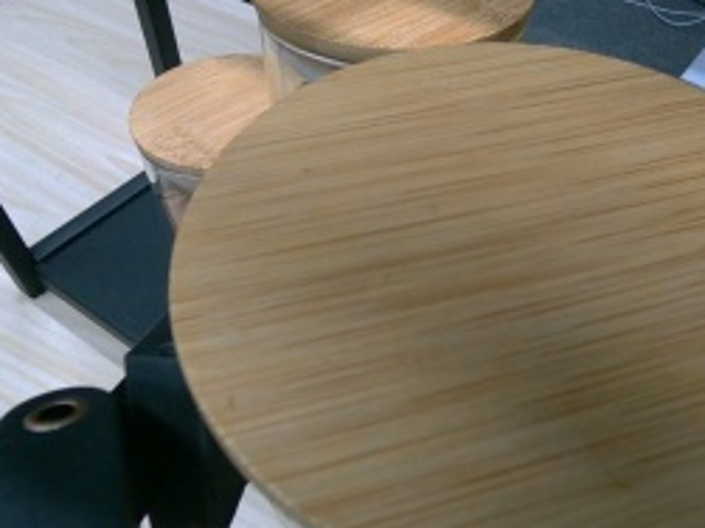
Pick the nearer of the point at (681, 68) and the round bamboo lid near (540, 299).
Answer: That's the round bamboo lid near (540, 299).
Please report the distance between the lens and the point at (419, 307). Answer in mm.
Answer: That's 65 mm.
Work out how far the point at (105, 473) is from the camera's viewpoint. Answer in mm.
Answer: It's about 67 mm away.
